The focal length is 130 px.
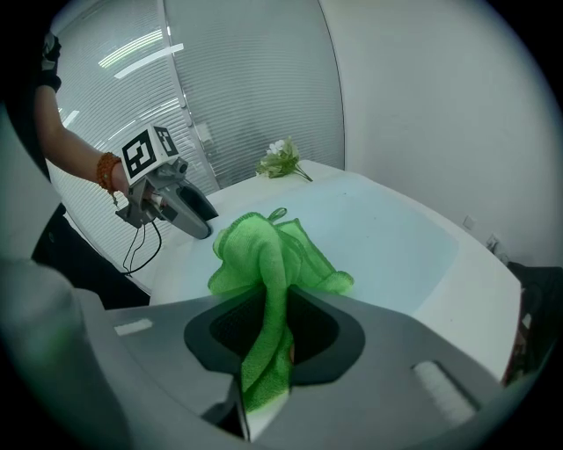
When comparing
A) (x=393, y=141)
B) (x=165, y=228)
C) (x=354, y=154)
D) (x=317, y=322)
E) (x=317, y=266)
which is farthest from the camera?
(x=354, y=154)

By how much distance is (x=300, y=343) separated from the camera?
83mm

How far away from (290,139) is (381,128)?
94.0cm

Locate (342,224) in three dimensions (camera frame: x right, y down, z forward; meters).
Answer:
(0.075, 0.003, 0.153)

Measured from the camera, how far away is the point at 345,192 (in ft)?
0.652

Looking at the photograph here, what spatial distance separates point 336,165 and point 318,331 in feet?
3.983

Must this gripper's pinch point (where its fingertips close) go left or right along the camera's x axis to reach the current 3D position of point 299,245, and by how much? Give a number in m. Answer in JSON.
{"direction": "right", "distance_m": 0.024}

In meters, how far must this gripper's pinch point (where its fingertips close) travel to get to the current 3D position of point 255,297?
0.022

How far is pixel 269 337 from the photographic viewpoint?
0.309 ft

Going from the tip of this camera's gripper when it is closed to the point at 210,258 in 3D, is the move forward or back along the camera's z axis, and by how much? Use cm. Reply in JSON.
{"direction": "forward", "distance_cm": 5.2}

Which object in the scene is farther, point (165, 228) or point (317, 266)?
point (165, 228)

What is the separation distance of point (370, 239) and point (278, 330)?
128 mm

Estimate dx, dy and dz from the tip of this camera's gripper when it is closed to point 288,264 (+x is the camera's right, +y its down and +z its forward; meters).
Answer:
(0.014, -0.018, 0.002)

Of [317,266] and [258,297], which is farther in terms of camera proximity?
[317,266]

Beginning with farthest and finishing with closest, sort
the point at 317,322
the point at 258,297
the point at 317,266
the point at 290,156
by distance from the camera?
the point at 290,156
the point at 317,266
the point at 258,297
the point at 317,322

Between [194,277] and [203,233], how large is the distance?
70 mm

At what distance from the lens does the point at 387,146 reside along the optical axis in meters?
0.809

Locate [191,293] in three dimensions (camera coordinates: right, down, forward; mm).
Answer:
(-101, 80, 124)

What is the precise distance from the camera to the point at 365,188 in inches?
7.73

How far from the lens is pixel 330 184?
0.744 feet

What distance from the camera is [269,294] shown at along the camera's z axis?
100 millimetres

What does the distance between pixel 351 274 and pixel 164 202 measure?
0.242 meters

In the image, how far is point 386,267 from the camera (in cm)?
10.2

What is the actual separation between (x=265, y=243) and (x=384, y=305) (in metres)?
0.110

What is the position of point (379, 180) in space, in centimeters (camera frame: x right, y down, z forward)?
(92.3, -39.2, 104.6)

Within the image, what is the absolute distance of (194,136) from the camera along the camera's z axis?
55.1 cm

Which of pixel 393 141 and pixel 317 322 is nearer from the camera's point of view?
pixel 317 322
